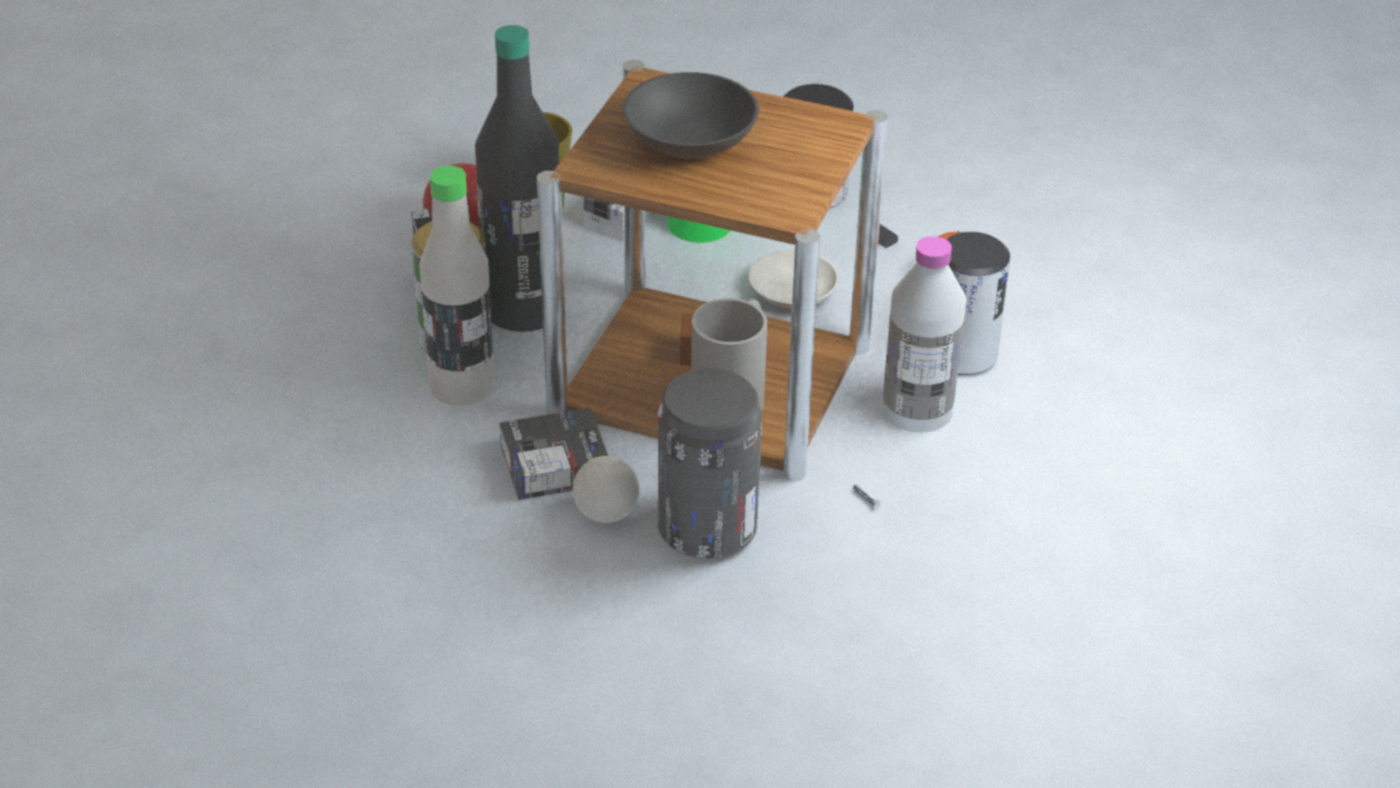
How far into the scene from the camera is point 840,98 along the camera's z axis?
2.224 m

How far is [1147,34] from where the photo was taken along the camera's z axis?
254.4cm

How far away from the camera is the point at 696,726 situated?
5.671 feet

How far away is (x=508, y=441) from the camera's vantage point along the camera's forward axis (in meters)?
1.941

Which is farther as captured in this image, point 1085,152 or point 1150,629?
point 1085,152

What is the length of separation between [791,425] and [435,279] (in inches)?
13.15

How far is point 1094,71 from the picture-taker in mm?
2480

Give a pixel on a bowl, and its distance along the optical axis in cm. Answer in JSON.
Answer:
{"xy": [691, 113], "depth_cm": 191.8}

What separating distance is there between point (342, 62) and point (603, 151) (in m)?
0.689

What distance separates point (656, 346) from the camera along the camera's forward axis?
2.072 metres

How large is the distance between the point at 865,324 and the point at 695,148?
310mm

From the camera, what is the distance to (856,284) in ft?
6.686

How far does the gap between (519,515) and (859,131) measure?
44.0 cm

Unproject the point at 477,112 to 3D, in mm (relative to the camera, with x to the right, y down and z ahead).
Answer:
(-240, -303, 2397)

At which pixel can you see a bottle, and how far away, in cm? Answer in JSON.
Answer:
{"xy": [924, 342], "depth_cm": 193.5}

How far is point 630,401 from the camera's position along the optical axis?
201.1cm

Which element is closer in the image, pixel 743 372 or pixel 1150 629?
pixel 1150 629

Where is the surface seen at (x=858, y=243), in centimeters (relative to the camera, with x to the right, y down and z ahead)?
(14.3, -13.6, 201.0)

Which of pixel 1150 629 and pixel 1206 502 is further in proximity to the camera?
pixel 1206 502
